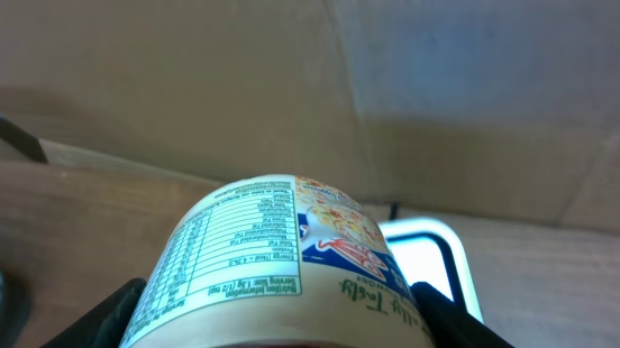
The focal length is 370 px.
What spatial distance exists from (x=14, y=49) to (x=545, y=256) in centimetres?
51.6

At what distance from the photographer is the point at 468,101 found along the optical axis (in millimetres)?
216

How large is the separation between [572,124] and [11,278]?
22.51 inches

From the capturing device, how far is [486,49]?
184 mm

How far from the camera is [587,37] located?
165 millimetres

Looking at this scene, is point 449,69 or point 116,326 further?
point 449,69

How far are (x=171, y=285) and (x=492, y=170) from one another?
249 millimetres

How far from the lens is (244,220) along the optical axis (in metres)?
0.08

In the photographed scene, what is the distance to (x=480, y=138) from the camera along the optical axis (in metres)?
0.24

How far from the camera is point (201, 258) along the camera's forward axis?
0.248ft

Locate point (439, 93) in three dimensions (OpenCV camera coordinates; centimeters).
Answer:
(7.6, -4.7, 21.7)

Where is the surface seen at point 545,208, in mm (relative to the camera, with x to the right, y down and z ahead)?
(178, 26, 285)

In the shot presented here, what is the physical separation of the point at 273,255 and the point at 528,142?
0.21 meters

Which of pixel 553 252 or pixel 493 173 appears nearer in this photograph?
pixel 493 173

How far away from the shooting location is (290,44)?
0.714ft

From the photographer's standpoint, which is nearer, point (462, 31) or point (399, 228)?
point (462, 31)

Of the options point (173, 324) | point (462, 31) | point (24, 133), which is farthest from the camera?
point (24, 133)

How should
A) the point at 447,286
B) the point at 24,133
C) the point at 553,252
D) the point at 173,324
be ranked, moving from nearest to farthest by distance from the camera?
1. the point at 173,324
2. the point at 447,286
3. the point at 553,252
4. the point at 24,133

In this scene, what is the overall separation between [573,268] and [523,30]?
0.665ft

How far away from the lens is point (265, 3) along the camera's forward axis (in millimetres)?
198

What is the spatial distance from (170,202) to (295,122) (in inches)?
8.80

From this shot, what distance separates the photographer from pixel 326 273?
7.1 centimetres

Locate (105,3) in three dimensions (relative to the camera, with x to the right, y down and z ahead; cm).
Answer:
(-14.0, -11.7, 23.8)
